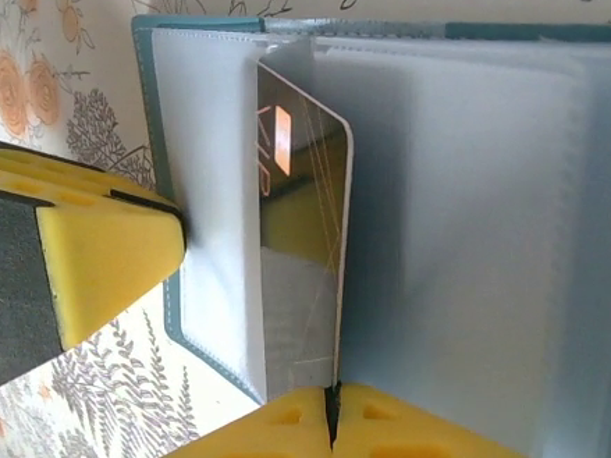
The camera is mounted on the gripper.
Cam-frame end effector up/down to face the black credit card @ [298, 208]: Up
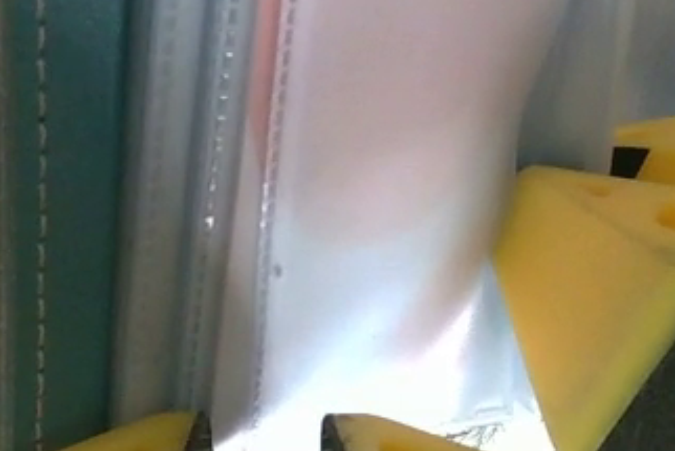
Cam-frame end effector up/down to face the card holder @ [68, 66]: Up
